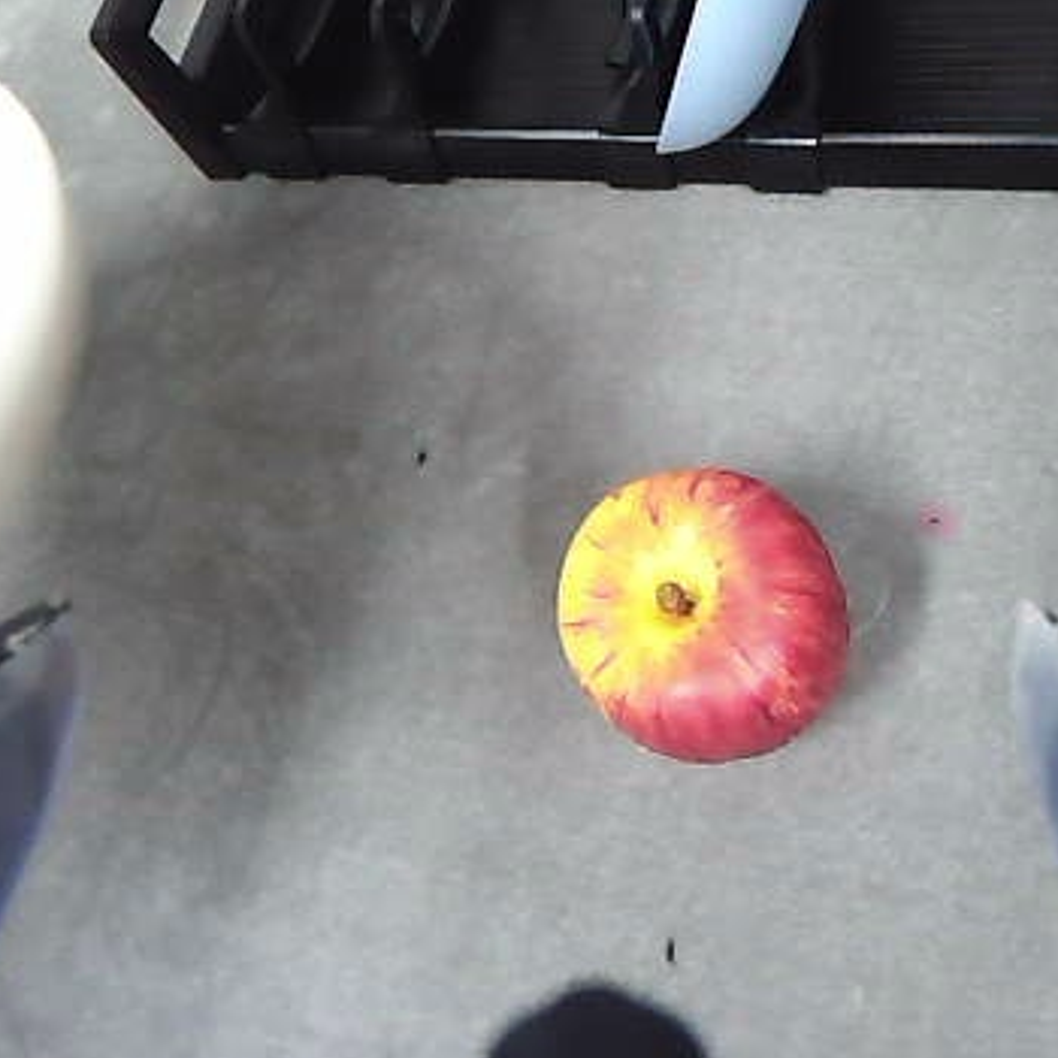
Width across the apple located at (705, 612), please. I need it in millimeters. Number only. 70
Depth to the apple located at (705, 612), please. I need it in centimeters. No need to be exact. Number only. 32
